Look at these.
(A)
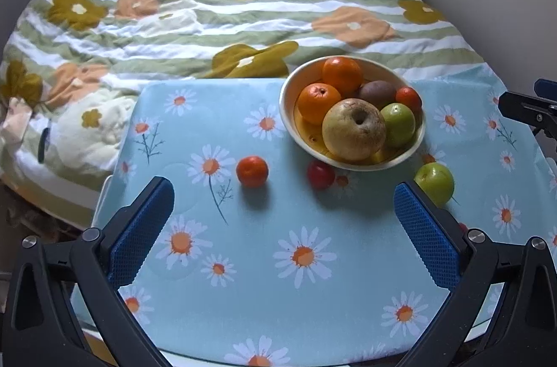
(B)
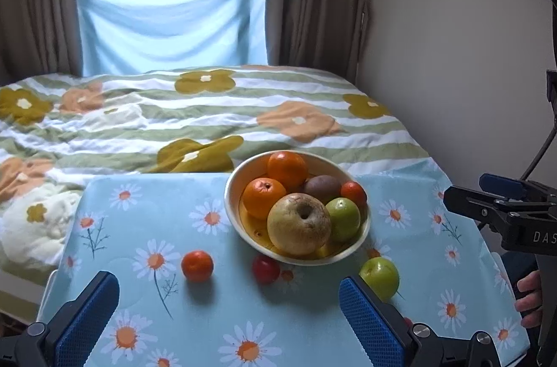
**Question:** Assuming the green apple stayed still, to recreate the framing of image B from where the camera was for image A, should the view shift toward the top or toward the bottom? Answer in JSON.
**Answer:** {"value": "toward the top"}

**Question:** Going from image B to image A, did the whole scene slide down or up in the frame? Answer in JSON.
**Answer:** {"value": "up"}

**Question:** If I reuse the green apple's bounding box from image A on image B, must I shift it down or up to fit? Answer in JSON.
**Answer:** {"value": "down"}

